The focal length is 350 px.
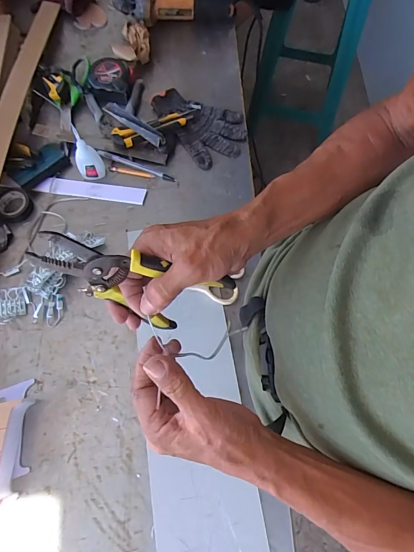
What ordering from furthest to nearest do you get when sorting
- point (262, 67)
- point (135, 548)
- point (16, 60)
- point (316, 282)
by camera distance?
1. point (262, 67)
2. point (16, 60)
3. point (135, 548)
4. point (316, 282)

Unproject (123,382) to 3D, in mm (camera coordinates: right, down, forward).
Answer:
(-123, 157, 509)

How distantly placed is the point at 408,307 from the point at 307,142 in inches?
60.53

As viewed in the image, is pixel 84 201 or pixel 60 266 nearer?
pixel 60 266

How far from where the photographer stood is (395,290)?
0.846 feet

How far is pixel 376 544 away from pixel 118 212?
54.9cm

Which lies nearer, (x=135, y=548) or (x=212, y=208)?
(x=135, y=548)

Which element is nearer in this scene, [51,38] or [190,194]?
[190,194]

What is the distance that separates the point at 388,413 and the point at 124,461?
357 mm

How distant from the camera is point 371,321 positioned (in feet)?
0.897

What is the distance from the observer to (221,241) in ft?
0.943

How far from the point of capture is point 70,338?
1.756 feet

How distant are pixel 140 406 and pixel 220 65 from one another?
28.05 inches

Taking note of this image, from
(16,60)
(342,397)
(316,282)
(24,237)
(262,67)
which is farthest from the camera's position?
(262,67)

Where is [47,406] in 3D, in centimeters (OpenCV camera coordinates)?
(-23.0, 18.8, 49.8)

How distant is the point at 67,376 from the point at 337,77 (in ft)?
4.819

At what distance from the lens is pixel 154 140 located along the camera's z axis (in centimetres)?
61.5

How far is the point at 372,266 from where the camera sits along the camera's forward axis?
0.281 m

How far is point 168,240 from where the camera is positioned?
0.291 metres

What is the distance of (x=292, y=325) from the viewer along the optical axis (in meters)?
0.321

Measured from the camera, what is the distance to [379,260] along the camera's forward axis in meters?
0.279

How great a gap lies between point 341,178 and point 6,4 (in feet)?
2.819

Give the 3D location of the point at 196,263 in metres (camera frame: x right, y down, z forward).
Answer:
(-0.008, -0.010, 0.276)
